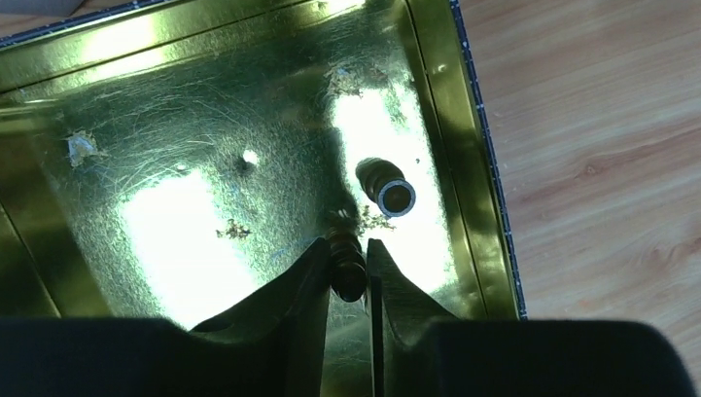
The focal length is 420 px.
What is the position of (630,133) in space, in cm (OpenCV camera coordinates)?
(12.5, -2.9, 18.0)

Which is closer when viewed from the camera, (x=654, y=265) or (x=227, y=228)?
(x=227, y=228)

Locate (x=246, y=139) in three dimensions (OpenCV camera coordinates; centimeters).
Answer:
(-4.0, -2.3, 16.3)

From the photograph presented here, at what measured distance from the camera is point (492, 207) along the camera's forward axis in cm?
13.7

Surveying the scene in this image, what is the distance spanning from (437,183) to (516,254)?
5.3 cm

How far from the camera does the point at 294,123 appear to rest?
0.163m

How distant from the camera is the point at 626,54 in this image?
6.76 inches

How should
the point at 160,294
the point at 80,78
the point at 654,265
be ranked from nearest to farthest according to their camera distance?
the point at 80,78 → the point at 160,294 → the point at 654,265

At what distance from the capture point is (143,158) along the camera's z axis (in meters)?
0.161

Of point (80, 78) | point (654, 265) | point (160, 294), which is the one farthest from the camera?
point (654, 265)

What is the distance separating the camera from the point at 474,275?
7.27 inches

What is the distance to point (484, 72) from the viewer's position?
16.9 cm

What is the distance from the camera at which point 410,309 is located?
8.3 centimetres

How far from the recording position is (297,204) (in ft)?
0.560

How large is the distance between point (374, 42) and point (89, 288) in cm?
14.9

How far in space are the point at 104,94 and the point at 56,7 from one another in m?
0.031

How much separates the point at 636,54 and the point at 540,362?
19.2cm

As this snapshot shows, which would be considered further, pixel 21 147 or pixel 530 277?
pixel 530 277

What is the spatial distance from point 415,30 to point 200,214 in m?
0.110

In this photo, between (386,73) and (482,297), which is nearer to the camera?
(386,73)

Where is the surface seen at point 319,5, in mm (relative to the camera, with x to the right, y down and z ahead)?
(-11, -70, 152)

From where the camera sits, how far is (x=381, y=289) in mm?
95

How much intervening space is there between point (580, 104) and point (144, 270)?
0.195 metres
